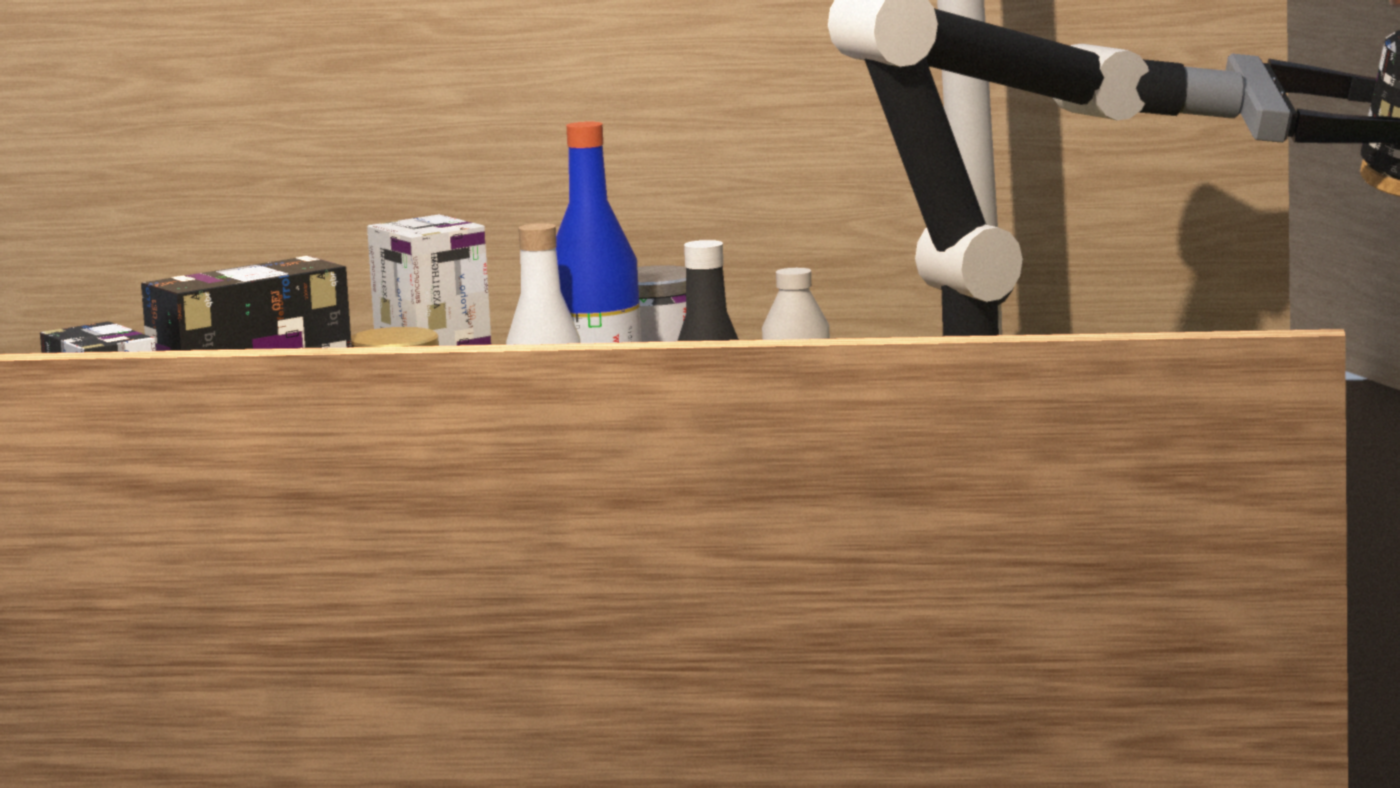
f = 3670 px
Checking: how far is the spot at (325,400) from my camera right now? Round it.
2.5 m.
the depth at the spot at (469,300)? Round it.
3.1 m.
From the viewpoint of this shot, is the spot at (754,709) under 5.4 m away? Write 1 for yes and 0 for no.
1
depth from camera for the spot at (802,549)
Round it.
2.4 m.
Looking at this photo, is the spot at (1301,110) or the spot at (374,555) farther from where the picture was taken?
The spot at (1301,110).
